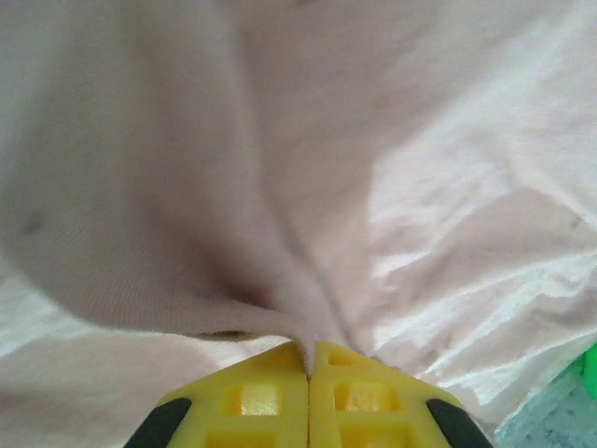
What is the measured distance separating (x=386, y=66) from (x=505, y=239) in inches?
5.77

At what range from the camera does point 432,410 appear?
6.0cm

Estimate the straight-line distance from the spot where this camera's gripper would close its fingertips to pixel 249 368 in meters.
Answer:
0.02

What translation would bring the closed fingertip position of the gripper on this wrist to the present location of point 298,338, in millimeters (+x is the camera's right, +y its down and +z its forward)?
(-3, -8, -5)

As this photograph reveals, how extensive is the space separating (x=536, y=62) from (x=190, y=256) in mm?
155

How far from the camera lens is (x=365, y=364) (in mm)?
77

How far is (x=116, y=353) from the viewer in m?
0.12

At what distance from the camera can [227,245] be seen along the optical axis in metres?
0.12

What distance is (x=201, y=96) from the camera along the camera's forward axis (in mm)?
91

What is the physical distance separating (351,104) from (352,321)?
0.344 ft

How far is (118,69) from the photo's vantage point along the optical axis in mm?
79

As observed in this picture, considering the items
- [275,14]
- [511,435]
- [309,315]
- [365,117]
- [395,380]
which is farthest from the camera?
[511,435]

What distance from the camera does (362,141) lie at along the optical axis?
12.5 centimetres

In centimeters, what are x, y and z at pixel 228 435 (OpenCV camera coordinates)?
(-1.2, 3.5, 6.0)

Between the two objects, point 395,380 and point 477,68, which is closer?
point 395,380

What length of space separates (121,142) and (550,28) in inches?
6.32

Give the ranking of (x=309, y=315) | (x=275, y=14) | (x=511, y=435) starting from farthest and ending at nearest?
(x=511, y=435) → (x=309, y=315) → (x=275, y=14)

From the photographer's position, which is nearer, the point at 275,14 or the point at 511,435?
the point at 275,14

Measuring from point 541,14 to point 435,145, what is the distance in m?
0.06

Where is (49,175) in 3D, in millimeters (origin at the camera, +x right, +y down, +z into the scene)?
(-57, -11, 82)

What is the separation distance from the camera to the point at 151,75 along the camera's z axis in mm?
83

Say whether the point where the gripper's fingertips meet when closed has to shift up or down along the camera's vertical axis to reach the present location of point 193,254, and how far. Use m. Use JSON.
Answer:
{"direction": "up", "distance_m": 0.026}

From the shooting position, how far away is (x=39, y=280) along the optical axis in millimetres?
89

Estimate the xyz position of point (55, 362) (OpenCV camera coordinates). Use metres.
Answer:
(-0.076, 0.042, 0.111)

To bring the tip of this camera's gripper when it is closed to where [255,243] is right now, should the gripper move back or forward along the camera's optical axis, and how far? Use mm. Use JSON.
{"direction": "forward", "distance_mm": 27}

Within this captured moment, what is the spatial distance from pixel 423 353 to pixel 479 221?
0.327ft

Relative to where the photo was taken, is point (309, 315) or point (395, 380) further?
point (309, 315)
